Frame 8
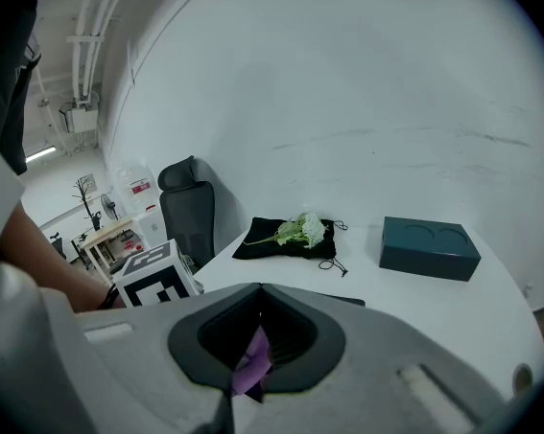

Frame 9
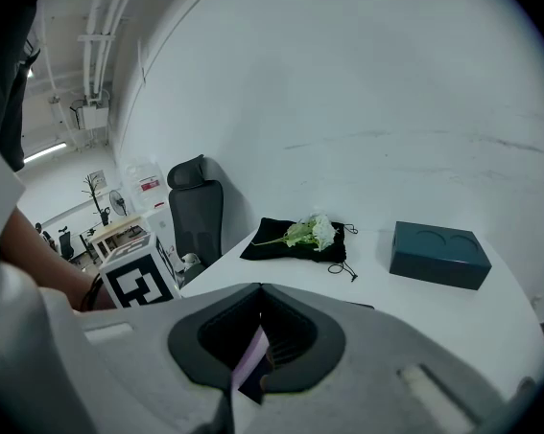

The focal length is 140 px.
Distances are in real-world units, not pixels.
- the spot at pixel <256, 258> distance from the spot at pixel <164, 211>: 47 in
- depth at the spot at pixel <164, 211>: 46 in
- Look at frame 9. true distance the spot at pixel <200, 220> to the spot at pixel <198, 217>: 1 in
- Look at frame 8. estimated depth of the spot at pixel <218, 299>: 3 in
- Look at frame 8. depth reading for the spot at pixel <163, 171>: 29 in
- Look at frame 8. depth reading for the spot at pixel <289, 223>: 18 in
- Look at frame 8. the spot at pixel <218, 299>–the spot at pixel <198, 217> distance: 29 in
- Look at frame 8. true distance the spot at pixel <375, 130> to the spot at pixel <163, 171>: 42 in
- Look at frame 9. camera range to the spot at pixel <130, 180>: 38 in
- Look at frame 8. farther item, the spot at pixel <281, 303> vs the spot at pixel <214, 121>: The spot at pixel <214, 121>
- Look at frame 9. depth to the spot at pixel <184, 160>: 33 in
